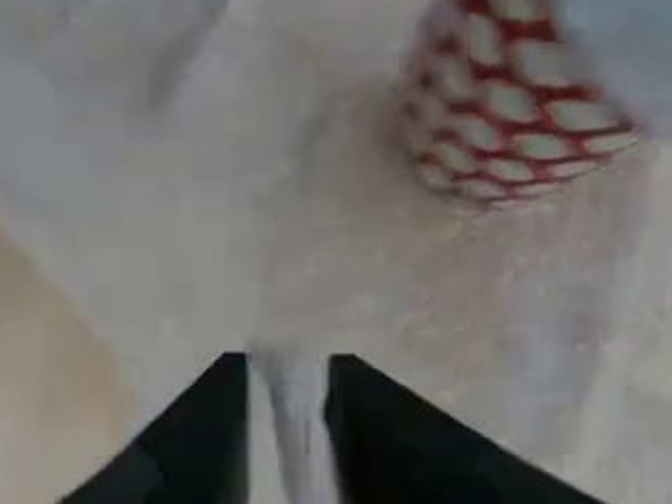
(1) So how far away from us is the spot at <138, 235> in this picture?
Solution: about 20.6 centimeters
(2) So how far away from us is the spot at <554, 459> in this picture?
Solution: about 22.0 centimeters
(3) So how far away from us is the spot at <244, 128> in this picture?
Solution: about 23.1 centimeters
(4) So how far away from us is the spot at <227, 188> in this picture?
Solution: about 22.1 centimeters
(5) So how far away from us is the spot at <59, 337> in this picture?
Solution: about 18.8 centimeters
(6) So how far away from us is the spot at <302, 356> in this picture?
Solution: about 20.8 centimeters
